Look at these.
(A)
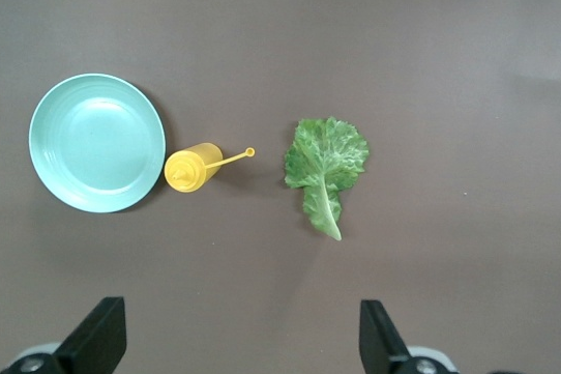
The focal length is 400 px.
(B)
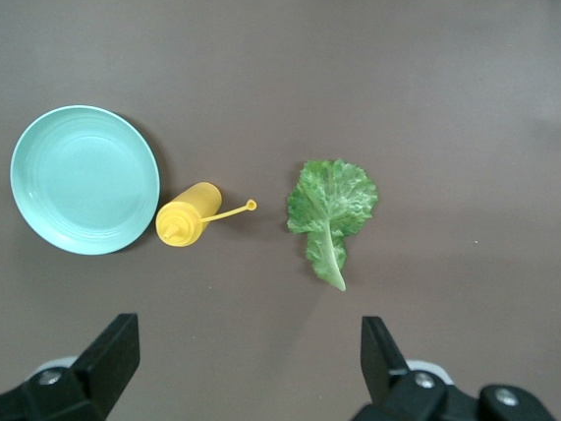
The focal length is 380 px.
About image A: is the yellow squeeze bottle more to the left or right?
left
